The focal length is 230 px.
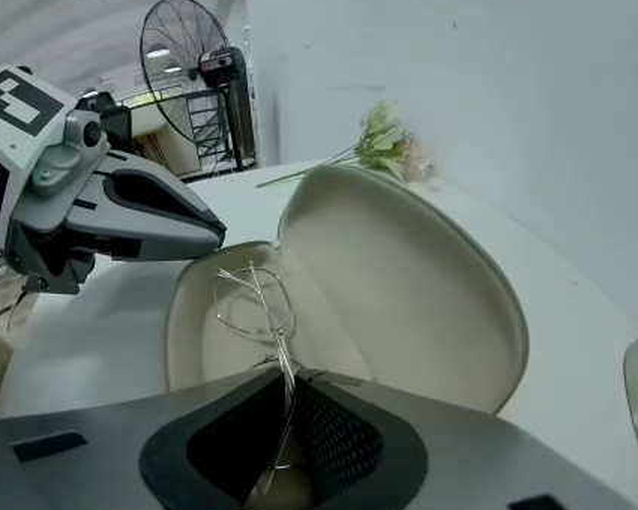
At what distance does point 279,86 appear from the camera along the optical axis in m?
0.936

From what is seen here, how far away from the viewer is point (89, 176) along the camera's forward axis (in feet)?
0.338

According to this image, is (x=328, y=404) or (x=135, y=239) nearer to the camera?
(x=328, y=404)

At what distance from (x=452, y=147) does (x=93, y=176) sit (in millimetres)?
449

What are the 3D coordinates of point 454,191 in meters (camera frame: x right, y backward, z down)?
(0.216, -0.333, -0.101)

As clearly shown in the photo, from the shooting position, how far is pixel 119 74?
2182 mm

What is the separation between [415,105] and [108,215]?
1.561ft

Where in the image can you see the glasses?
(246, 302)

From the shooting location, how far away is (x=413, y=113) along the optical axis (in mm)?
375

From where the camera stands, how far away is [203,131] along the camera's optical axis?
2.286m

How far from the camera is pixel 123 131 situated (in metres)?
1.251

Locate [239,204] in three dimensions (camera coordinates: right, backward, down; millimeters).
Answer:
(-107, -292, -69)

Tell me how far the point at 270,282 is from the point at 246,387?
86 millimetres

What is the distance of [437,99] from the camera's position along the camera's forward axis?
1.053 feet

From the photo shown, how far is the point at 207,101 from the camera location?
82.66 inches

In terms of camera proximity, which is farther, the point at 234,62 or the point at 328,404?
the point at 234,62

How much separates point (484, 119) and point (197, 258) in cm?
39.9

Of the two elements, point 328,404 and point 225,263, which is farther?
point 225,263
